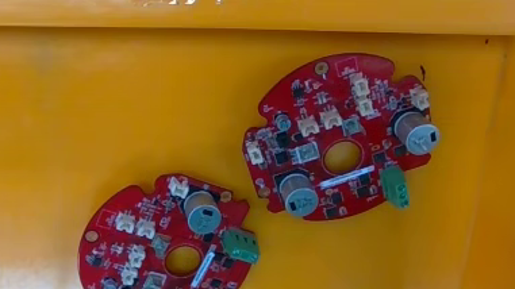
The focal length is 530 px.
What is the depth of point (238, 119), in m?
0.261
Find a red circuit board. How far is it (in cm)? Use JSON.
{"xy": [306, 114], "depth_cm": 24.9}
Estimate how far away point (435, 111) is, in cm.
26.3
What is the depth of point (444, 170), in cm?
27.4
